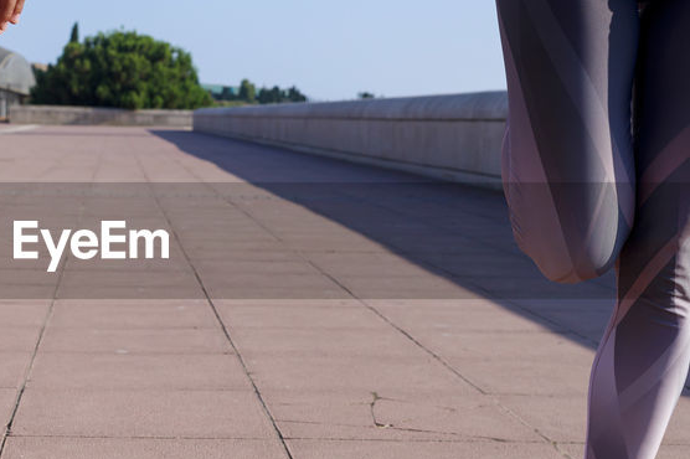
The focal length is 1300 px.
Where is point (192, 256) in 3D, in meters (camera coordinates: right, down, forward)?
(-0.92, 0.16, 7.80)

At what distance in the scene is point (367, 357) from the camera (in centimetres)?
467

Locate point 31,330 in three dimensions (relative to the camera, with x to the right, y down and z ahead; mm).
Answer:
(-1229, 398, 5019)

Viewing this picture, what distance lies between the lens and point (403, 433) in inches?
140

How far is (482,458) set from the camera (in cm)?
331

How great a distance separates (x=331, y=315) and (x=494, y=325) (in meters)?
0.69

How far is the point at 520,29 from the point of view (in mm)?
2179

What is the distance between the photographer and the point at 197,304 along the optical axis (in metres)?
5.86

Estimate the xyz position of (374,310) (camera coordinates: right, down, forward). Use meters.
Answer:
(0.12, 0.36, 5.78)

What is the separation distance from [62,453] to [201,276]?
12.1ft

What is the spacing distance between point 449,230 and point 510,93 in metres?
7.38

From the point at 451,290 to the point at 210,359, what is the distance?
2.18 meters

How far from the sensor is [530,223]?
7.30 ft

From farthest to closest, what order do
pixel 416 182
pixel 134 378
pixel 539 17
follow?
pixel 416 182 → pixel 134 378 → pixel 539 17

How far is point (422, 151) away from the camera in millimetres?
16566

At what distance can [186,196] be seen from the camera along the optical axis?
1282 cm

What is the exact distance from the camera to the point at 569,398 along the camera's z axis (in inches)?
161

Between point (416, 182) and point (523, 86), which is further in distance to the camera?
point (416, 182)

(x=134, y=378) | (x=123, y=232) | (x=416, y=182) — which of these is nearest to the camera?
(x=134, y=378)

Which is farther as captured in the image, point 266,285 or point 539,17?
point 266,285

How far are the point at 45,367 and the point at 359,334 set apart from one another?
1.37 m

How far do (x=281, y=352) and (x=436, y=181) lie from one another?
11.0 meters

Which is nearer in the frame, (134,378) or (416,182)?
(134,378)
